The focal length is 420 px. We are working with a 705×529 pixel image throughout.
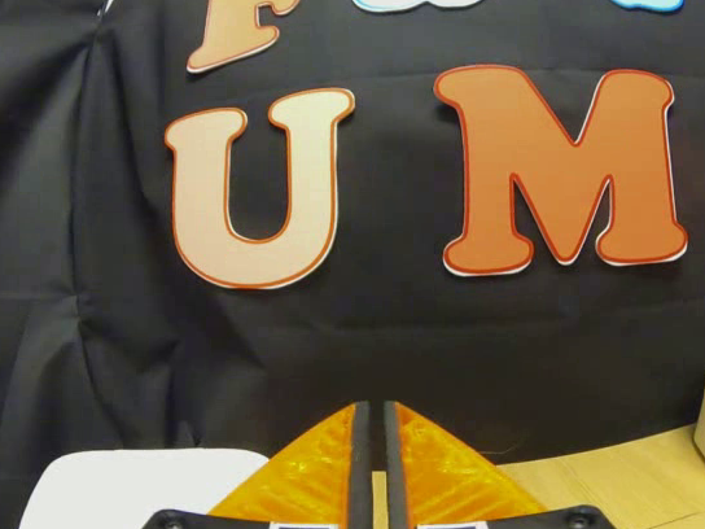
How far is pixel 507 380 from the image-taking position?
50.4cm

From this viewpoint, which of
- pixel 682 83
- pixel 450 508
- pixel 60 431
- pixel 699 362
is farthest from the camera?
pixel 60 431

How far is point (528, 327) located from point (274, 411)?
15.20 inches

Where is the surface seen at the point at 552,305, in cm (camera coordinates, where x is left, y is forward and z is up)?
(-24.4, 46.5, -6.1)

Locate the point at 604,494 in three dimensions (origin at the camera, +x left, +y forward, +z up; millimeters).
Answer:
(-335, 410, -370)

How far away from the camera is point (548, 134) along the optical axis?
1.385 feet

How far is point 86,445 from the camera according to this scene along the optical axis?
574 mm

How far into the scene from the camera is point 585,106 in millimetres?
413

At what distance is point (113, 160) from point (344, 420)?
2.519ft

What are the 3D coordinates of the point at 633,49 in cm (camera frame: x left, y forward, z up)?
(-38.2, 39.7, 32.5)

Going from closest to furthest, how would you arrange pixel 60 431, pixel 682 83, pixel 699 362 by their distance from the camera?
pixel 682 83
pixel 699 362
pixel 60 431

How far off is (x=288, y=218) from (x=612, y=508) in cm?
62.1

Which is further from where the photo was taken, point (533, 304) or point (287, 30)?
point (287, 30)

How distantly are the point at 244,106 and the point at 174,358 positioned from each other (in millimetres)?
516

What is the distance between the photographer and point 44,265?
1.966 feet

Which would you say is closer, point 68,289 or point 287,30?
point 287,30

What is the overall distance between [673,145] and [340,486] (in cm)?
56.8

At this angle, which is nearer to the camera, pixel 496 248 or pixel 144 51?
pixel 496 248

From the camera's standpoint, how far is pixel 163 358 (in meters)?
0.712

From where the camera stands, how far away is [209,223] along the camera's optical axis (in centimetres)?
57.5

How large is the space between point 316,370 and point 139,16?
0.914 meters

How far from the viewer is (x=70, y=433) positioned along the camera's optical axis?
1.828ft

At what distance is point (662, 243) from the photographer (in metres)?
0.411
